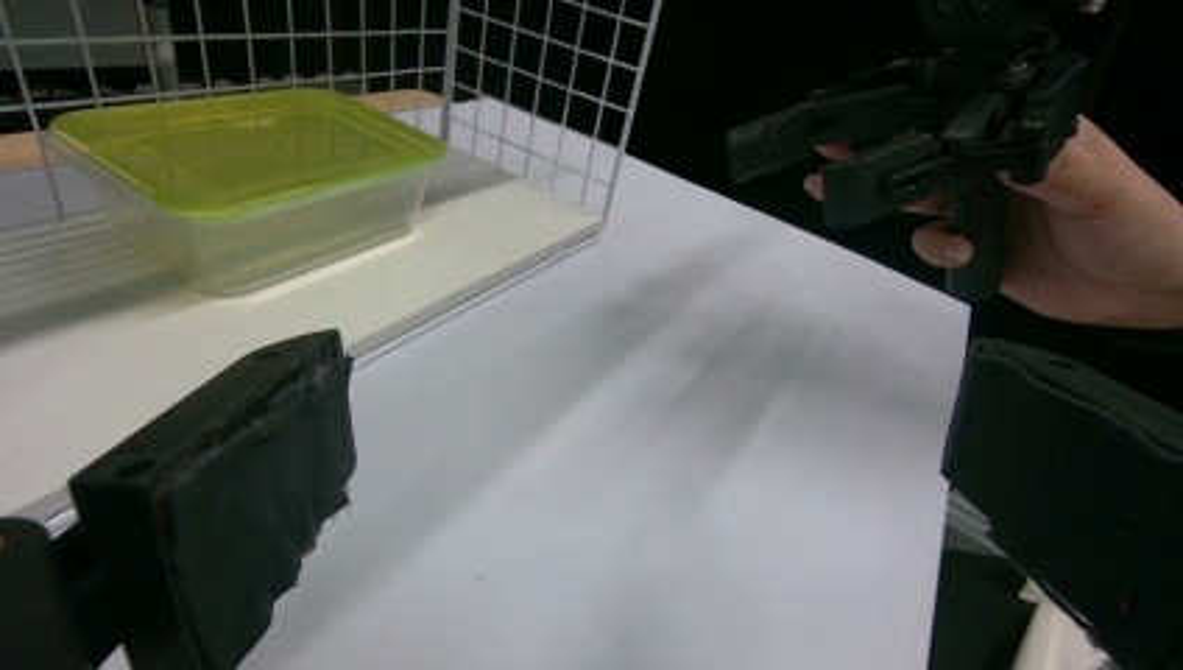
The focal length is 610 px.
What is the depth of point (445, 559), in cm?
20.8
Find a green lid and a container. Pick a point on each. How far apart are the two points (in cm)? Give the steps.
Green lid: pixel (227, 157), depth ≈ 31.8 cm
Container: pixel (288, 210), depth ≈ 26.3 cm
Gap in the image plane ≈ 7.2 cm
Depth gap = 31.8 − 26.3 = 5.5 cm
Total distance = √(gap in the image plane² + depth gap²) = √(7.2² + 5.5²) = 9.1 cm
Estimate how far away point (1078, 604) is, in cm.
7.0
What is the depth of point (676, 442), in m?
0.28
